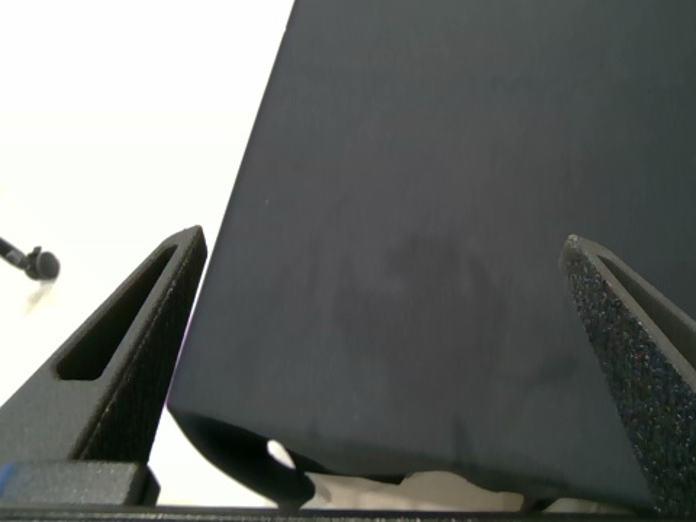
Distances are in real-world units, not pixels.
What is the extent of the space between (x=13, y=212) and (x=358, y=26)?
128.9cm

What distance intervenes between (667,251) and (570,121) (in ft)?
0.452

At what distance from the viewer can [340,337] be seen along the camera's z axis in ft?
1.190

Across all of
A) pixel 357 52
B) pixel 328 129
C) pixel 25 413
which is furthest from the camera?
pixel 357 52

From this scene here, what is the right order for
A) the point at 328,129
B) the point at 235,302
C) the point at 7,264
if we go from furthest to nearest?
the point at 7,264 → the point at 328,129 → the point at 235,302

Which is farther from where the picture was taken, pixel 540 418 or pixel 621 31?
pixel 621 31

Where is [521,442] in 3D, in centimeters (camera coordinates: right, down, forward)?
(11.8, 12.4, 31.9)

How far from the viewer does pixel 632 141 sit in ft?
1.309

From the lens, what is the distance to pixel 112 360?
0.081 m

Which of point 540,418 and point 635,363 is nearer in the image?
point 635,363

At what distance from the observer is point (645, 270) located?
35.5cm

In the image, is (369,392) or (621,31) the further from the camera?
(621,31)

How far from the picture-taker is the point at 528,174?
1.308 ft

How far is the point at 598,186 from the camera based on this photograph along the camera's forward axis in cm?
38.7

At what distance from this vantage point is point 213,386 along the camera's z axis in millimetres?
358

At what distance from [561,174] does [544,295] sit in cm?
11.0

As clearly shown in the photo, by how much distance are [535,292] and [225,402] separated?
0.249 metres

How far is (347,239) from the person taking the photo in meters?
0.394

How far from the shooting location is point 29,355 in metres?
1.155

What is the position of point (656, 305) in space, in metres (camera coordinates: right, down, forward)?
(0.063, 0.009, 0.096)

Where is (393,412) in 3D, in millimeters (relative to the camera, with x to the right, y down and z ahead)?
(33, 108, 336)

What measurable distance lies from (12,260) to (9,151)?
1.490 ft

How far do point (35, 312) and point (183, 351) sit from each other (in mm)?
1070
